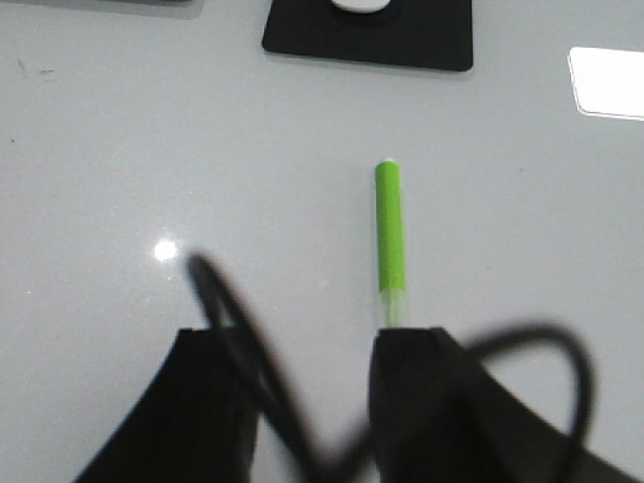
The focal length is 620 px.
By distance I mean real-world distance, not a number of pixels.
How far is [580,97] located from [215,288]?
0.30 meters

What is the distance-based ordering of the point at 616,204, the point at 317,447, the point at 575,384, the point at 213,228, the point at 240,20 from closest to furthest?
the point at 317,447, the point at 575,384, the point at 213,228, the point at 616,204, the point at 240,20

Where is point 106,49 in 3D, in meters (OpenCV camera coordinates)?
(-0.166, -0.148, 0.466)

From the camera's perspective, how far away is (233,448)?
0.08 meters

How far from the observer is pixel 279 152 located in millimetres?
420

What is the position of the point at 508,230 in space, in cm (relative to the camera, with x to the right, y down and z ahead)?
(11.7, -0.7, 39.5)

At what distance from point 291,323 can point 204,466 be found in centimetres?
27.8

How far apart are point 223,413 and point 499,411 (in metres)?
0.04

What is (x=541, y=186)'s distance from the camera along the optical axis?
1.361ft

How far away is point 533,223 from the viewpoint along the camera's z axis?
0.40 metres

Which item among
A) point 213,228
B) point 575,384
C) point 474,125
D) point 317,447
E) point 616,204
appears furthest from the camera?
point 474,125

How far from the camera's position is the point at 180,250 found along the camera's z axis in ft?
1.23

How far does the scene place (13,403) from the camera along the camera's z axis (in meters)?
0.32

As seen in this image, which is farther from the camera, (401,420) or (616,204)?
(616,204)

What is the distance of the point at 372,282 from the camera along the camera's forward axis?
371mm

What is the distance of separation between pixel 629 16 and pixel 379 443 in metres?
0.53

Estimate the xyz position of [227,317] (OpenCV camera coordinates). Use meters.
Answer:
(-0.055, 0.044, 0.356)

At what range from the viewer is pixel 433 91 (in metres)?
0.46

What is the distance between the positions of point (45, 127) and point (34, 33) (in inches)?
4.04

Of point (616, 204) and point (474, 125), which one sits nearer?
point (616, 204)

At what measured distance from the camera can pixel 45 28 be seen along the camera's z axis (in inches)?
18.73

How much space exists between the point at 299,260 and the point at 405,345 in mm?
270

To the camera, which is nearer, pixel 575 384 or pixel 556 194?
pixel 575 384
